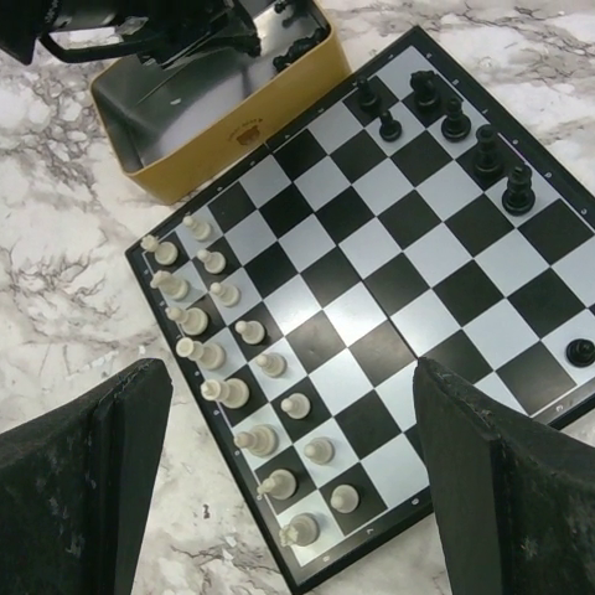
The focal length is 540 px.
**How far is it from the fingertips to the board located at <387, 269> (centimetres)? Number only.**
21.4

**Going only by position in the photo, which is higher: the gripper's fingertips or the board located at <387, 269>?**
the board located at <387, 269>

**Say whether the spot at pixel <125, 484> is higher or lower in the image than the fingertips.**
lower

